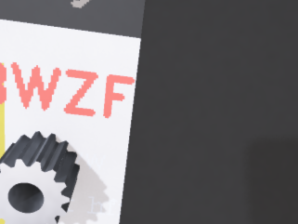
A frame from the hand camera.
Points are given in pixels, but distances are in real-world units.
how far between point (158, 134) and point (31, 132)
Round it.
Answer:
Approximately 4 centimetres
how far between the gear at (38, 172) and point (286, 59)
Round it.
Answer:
Approximately 8 centimetres
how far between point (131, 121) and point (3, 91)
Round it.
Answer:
Approximately 4 centimetres
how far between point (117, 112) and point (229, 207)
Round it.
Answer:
Approximately 6 centimetres
